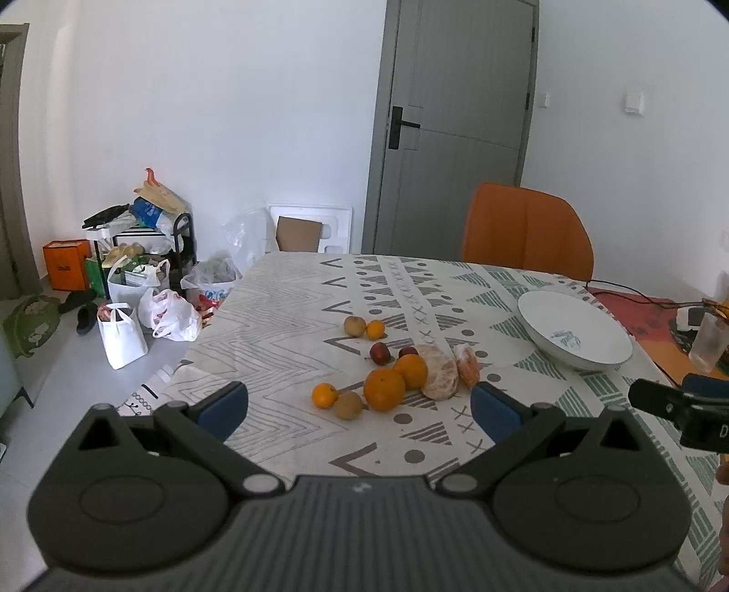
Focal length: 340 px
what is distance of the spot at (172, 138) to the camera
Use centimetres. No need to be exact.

The depth is 155 centimetres.

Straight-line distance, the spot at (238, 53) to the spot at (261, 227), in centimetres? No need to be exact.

roughly 101 centimetres

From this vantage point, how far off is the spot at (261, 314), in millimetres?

Maybe 456 millimetres.

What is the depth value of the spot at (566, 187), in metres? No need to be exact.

Its depth is about 1.34 metres.

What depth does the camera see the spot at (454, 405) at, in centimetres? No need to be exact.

It's about 34 centimetres away.

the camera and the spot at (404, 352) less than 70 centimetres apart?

Yes

